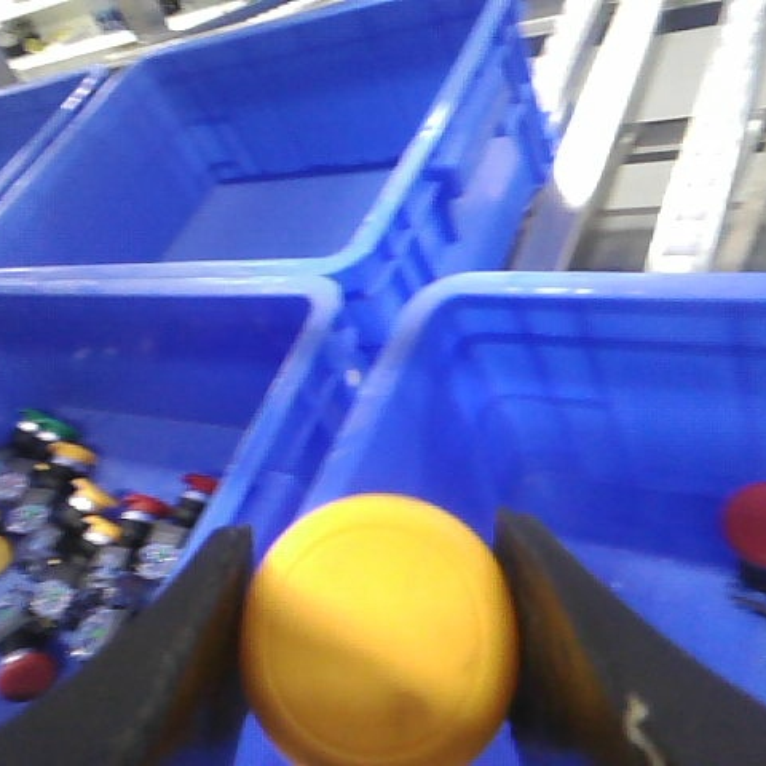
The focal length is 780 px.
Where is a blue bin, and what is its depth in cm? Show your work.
Location: (358, 144)
Opposite edges: (29, 173), (544, 173)
Size in the image = 544 − 29 = 515 px
Real size ≈ 46.3 cm
Distance = focal length × real size ÷ size in the image = 780 × 46.3 ÷ 515 = 70.1 cm
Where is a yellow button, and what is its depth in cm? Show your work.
Location: (380, 637)
Opposite edges: (243, 630), (516, 630)
Size in the image = 516 − 243 = 273 px
Real size ≈ 3.5 cm
Distance = focal length × real size ÷ size in the image = 780 × 3.5 ÷ 273 = 10.0 cm
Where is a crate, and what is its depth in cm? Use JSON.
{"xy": [607, 406], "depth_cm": 40.3}
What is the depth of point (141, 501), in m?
0.567
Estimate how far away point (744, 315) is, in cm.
31.9
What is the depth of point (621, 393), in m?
0.390
